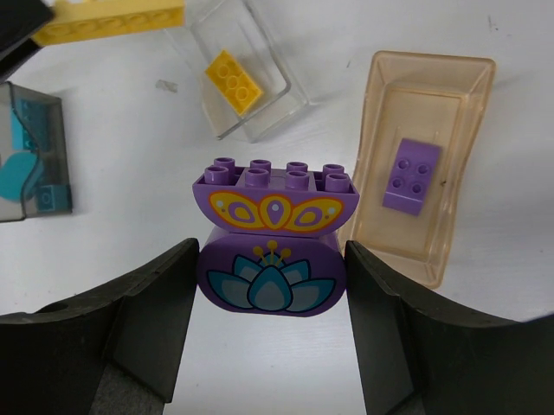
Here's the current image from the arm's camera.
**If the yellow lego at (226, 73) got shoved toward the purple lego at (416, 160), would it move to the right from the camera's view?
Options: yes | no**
yes

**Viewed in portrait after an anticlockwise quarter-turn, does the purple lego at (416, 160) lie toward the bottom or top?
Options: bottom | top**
top

